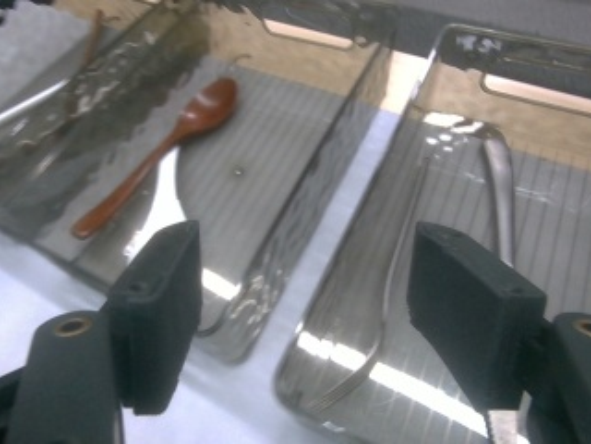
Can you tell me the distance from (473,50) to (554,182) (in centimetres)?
10.8

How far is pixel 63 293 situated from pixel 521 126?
35.5cm

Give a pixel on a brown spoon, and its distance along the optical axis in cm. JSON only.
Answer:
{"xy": [163, 154], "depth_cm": 30.7}

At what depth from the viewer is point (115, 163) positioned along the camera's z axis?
0.317 m

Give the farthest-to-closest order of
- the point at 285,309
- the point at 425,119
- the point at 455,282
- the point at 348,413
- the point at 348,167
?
the point at 425,119
the point at 348,167
the point at 285,309
the point at 348,413
the point at 455,282

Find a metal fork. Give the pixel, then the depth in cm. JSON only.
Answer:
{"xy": [372, 361], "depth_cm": 23.8}

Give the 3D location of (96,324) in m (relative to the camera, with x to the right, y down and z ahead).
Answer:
(-0.032, 0.017, 0.063)

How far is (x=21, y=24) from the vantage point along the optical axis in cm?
36.2

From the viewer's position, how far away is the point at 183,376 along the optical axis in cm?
24.0

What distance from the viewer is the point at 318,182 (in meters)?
0.248

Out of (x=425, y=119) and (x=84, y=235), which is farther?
(x=425, y=119)

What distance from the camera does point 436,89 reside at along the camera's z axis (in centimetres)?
31.7

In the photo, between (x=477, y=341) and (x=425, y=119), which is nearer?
(x=477, y=341)

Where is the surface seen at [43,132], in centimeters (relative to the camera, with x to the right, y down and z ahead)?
(-17.5, -6.2, 26.6)

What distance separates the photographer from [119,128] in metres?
0.321

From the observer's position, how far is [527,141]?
0.311 meters

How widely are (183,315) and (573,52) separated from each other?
0.954ft

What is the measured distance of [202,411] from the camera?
0.230 m

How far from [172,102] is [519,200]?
0.285 metres
